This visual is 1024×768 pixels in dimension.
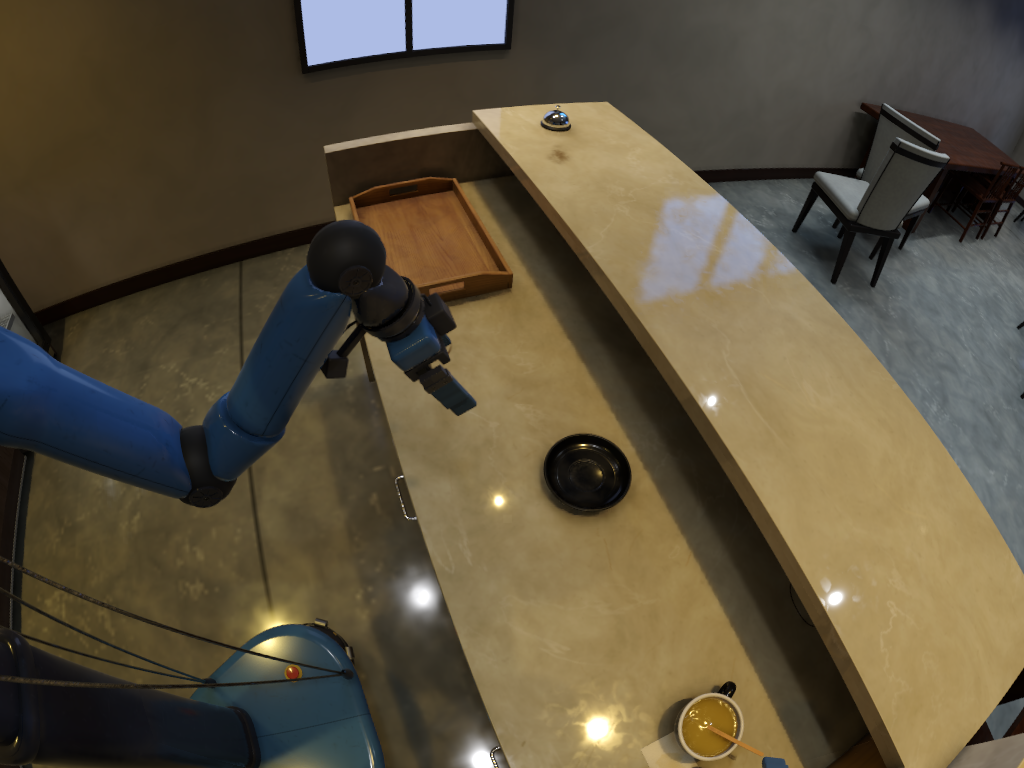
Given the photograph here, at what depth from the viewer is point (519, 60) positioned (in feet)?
7.258

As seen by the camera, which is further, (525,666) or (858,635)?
(525,666)

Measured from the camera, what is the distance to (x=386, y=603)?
1505mm

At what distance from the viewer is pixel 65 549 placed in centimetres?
143.7

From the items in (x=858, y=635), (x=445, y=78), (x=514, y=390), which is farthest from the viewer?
(x=445, y=78)

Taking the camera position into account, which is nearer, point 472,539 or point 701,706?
point 701,706

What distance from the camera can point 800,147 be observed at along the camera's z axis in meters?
3.286

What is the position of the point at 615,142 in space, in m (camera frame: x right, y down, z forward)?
(0.277, -0.646, 1.295)

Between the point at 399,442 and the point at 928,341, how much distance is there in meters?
3.122

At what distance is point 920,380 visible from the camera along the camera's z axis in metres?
2.263

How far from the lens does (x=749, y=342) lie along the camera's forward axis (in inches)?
33.54

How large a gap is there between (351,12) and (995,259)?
5.392 m

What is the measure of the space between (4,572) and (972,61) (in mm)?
7605

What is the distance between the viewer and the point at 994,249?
3469 mm

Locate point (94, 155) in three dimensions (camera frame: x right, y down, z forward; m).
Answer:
(-1.869, -1.023, 1.690)

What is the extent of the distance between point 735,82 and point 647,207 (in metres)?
2.407

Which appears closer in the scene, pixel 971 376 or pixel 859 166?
pixel 971 376

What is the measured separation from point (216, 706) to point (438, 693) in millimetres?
655

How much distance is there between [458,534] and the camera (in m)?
0.835

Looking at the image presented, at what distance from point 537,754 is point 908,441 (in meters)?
0.790

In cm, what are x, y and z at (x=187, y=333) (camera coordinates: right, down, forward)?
(-151.1, -23.5, 213.6)

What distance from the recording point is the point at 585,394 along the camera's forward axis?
40.61 inches

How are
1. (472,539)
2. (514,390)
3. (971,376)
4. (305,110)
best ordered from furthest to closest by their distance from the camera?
1. (971,376)
2. (305,110)
3. (514,390)
4. (472,539)
